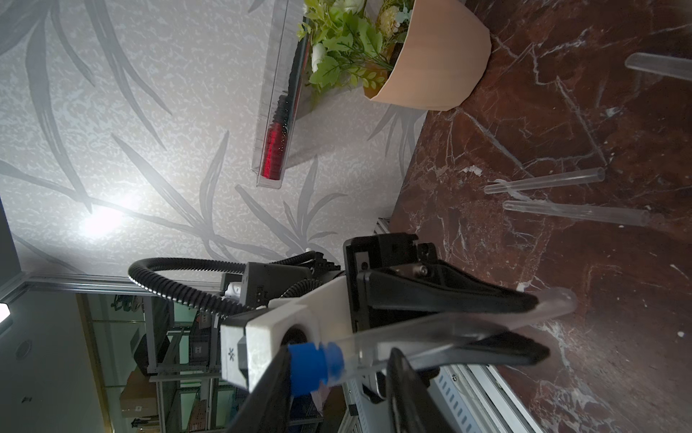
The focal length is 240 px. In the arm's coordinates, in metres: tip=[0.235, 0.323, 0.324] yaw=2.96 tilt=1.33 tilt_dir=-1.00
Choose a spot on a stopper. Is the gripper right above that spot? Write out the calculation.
Stopper: pixel (313, 365)
Going straight down, the gripper lands at: (466, 349)
Offset right in the picture: about 0.008 m (as if seen from straight overhead; perspective puts the point's pixel left of the landing spot)
Offset up in the picture: about -0.001 m
Picture right, in the arm's axes = (cos(yaw), sin(yaw)) = (cos(2.96), sin(2.96)) = (-0.984, 0.181)
Picture up, in the arm's axes = (-sin(yaw), cos(yaw)) = (-0.181, -0.984)
Move = offset right * picture right + offset up * picture up = 0.008 * (-0.984, 0.181) + (-0.001) * (-0.181, -0.984) = (-0.008, 0.002) m
Target = tip + move = (0.235, 0.323) + (-0.008, 0.002) = (0.227, 0.325) m
Distance to move = sqrt((-0.008)^2 + 0.002^2) = 0.008 m
Lined up (within 0.02 m)? 0.008 < 0.02, so yes
